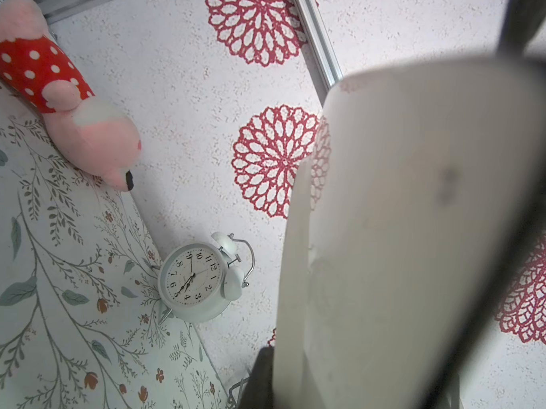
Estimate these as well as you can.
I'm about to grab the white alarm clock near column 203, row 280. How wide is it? approximately 13.6 centimeters
